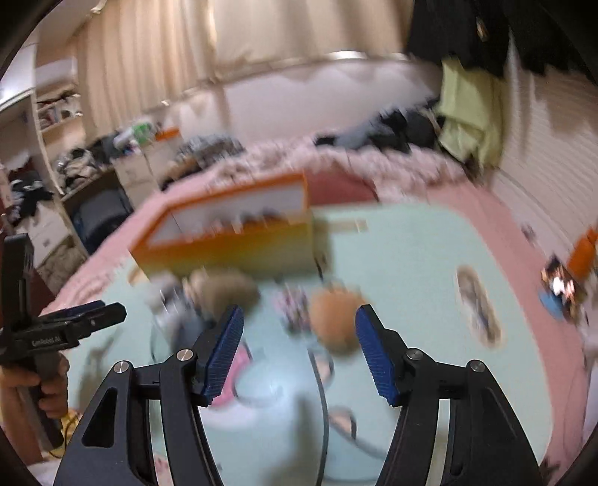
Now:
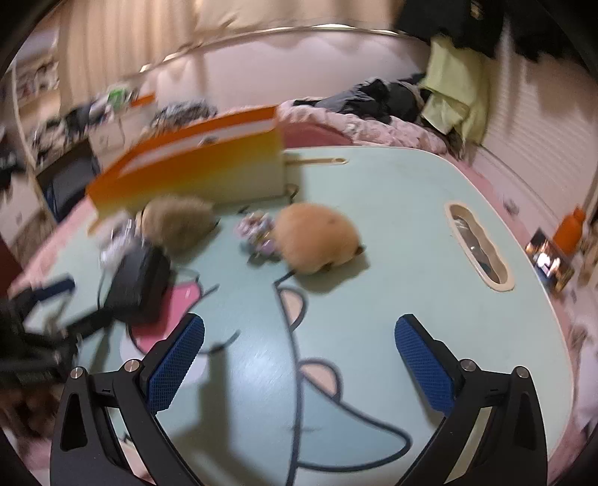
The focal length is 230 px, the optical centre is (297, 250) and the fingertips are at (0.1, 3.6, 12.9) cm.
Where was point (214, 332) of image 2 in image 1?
[262, 389]
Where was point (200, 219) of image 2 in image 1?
[245, 295]
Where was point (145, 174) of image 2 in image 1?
[190, 247]
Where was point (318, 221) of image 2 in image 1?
[343, 307]
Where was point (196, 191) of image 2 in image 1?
[236, 263]
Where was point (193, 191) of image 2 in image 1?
[234, 263]
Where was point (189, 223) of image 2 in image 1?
[236, 298]
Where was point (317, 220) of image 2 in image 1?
[342, 306]
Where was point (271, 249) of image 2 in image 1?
[306, 324]
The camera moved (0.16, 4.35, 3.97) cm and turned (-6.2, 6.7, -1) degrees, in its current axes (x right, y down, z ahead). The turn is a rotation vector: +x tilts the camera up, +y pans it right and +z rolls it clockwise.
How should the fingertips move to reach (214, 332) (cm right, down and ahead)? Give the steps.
In image 1: (262, 389)
Lens distortion: too large to triangulate
Depth: about 12.2 cm
Right of the camera: about -4.8 cm
Down from the camera: about 4.8 cm
Offset = (right, down, depth) - fingertips = (-4.8, 4.8, 12.2) - (0.1, 3.6, 12.9) = (-4.9, 1.2, -0.7) cm
Between the fingers? maybe
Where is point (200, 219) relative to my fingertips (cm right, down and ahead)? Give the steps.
In image 1: (245, 295)
Lens distortion: too large to triangulate
Depth: about 17.5 cm
Right of the camera: about -7.9 cm
Down from the camera: about -2.6 cm
Offset = (right, down, depth) - fingertips = (-7.9, -2.6, 17.5) - (0.1, 3.6, 12.9) = (-8.0, -6.2, 4.6) cm
Between the fingers? no
